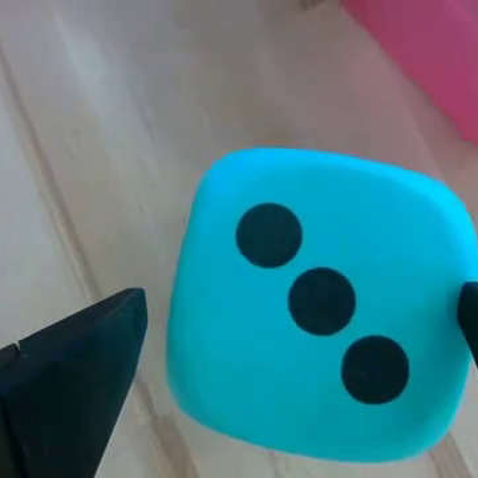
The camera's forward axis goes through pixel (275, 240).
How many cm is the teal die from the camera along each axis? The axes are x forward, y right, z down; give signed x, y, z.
10.9, 1.2, 2.9
